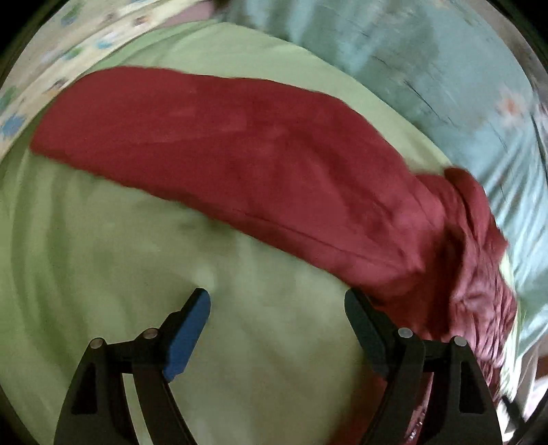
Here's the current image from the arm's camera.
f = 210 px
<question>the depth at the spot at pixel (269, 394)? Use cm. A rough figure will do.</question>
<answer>12 cm.</answer>
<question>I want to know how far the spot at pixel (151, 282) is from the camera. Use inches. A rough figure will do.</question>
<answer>5 in.</answer>
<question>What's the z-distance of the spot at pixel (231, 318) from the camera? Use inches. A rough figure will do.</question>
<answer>5 in.</answer>
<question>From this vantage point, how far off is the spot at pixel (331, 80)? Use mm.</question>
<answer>328 mm.</answer>
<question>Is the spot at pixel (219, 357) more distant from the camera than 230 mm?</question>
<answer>No.</answer>
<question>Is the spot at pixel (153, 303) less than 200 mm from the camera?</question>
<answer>Yes.</answer>
